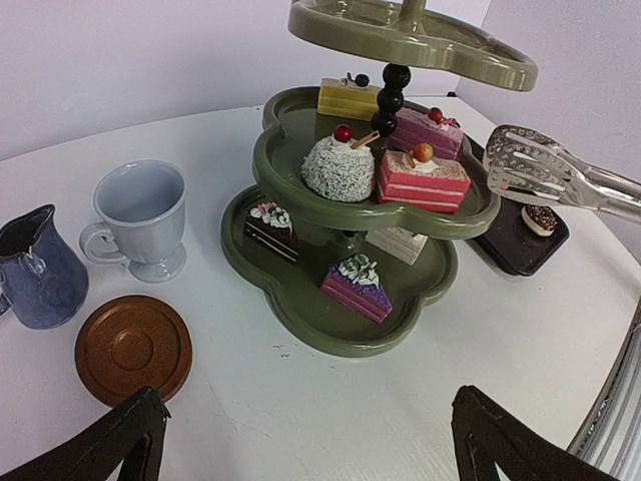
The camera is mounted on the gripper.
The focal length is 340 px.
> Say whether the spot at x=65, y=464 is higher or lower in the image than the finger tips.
Lower
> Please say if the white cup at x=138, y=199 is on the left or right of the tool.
Left
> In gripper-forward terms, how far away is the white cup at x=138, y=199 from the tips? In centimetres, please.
23.0 centimetres
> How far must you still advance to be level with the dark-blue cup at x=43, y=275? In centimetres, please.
13.3 centimetres
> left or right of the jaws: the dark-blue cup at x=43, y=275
Left
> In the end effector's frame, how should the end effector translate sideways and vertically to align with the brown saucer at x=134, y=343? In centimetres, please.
15.7 centimetres left, 11.3 centimetres down
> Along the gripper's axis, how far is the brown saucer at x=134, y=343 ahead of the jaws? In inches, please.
5.4 inches
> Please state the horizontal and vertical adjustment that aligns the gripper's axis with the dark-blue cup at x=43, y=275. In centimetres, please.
23.5 centimetres left, 4.4 centimetres down
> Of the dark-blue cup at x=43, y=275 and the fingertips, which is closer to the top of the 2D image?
The dark-blue cup at x=43, y=275
